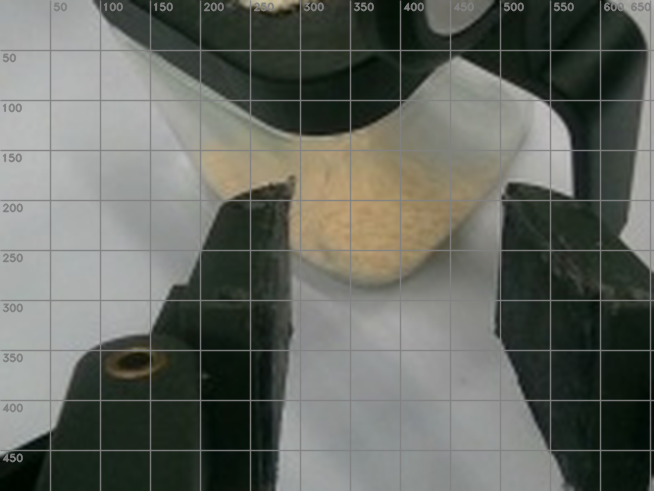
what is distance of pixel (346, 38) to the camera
roughly 10.2 cm
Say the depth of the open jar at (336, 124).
roughly 10.8 cm
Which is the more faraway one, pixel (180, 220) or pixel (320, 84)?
pixel (180, 220)
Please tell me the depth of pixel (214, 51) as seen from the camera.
roughly 10.7 cm
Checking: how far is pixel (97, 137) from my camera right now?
roughly 21.2 cm
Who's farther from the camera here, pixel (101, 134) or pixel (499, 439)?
pixel (101, 134)
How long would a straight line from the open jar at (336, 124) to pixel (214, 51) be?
roughly 2.1 cm
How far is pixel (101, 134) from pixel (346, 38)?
roughly 13.1 cm
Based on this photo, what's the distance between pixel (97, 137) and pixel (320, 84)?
roughly 13.0 cm
